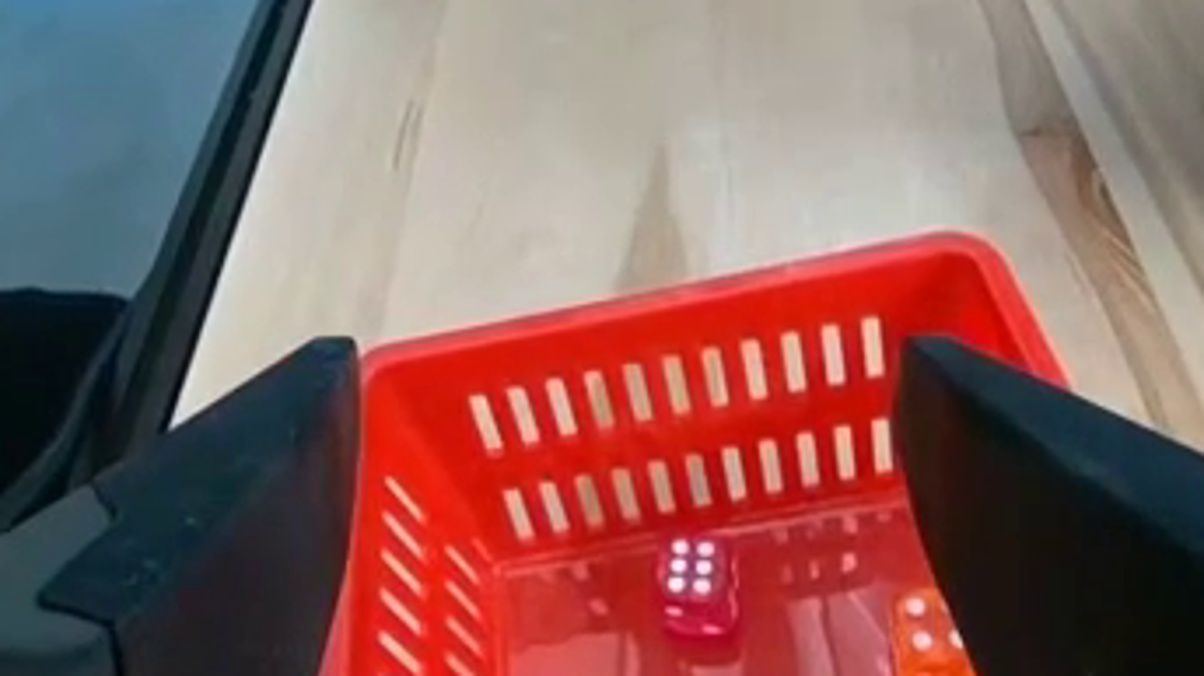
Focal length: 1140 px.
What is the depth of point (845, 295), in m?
0.196
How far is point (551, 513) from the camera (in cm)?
22.3
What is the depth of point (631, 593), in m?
0.217
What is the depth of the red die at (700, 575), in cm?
19.8
